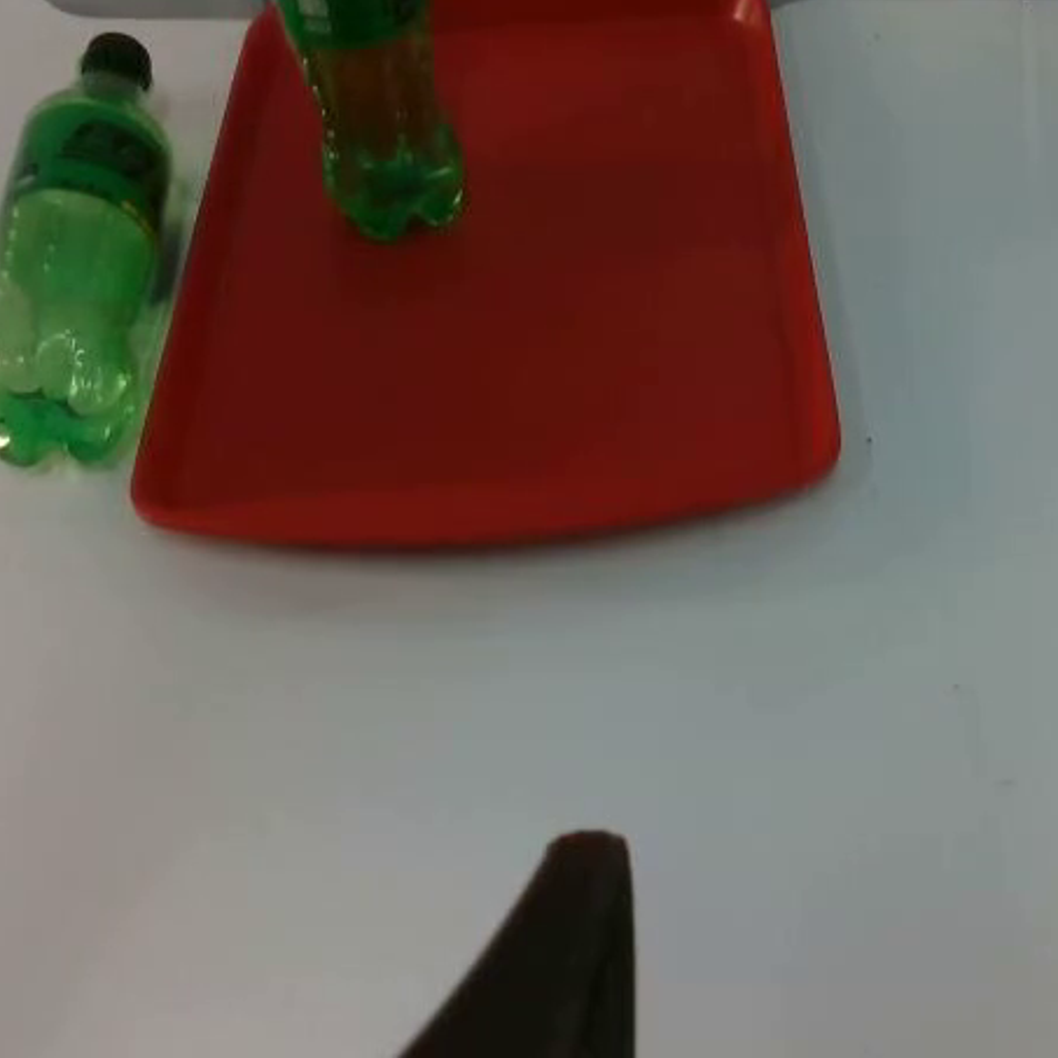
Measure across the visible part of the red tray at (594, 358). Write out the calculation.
Physical size ≈ 25.6 cm
Opposite edges: (186, 285), (799, 201)
Size in the image = √((799 − 186)² + (285 − 201)²) = 619 px
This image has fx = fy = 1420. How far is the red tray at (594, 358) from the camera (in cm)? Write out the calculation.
Depth = focal length × physical size / size in the image = 1420 × 25.6 / 619 = 58.7 cm
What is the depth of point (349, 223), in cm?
61.8
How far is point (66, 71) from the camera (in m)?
0.711
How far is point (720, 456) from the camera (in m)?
0.522
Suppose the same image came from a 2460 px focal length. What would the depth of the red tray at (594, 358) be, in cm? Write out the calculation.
Depth = focal length × physical size / size in the image = 2460 × 25.6 / 619 = 101.7 cm
